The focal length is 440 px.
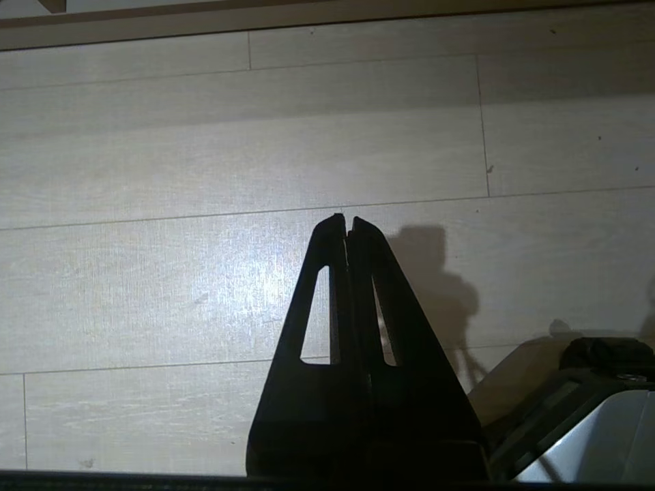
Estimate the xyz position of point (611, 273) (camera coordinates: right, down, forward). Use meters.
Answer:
(0.371, 0.037, 0.595)

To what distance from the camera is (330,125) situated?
0.600 meters

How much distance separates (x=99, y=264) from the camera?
58.6 cm

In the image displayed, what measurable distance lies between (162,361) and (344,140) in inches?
15.04

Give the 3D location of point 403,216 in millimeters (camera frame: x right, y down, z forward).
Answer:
(100, -39, 595)

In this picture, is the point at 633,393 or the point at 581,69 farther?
the point at 581,69

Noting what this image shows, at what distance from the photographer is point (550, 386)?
0.410 metres

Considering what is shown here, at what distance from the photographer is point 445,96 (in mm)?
603

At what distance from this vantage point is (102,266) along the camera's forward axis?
58.6 centimetres

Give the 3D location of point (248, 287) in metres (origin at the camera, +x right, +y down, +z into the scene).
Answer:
(-0.106, 0.055, 0.586)

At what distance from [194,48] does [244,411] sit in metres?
0.496

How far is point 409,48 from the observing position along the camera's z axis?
1.986 ft

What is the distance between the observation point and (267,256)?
1.934 ft

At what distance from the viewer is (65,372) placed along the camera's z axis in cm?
57.8

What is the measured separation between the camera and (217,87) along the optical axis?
23.63 inches

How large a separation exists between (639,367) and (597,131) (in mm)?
338

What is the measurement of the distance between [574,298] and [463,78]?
326 millimetres

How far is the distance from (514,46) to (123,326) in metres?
0.647

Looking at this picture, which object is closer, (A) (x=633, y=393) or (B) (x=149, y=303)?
(A) (x=633, y=393)

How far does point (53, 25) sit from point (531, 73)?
2.043ft

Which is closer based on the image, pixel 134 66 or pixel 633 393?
pixel 633 393
